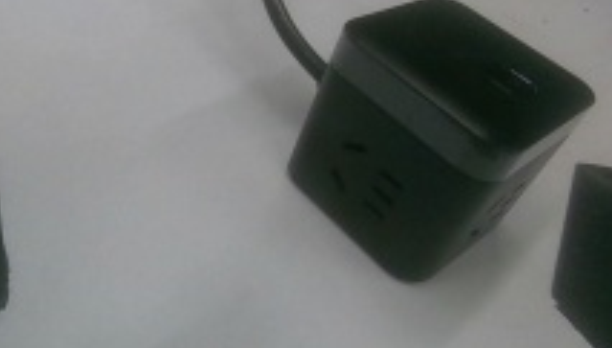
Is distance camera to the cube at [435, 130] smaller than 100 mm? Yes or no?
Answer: No
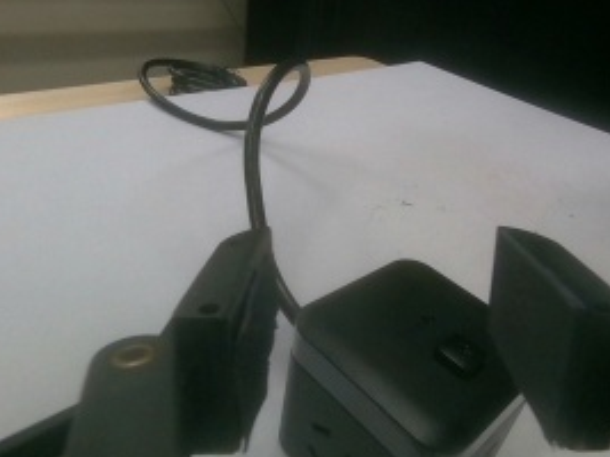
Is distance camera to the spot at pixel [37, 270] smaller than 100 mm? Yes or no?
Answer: No
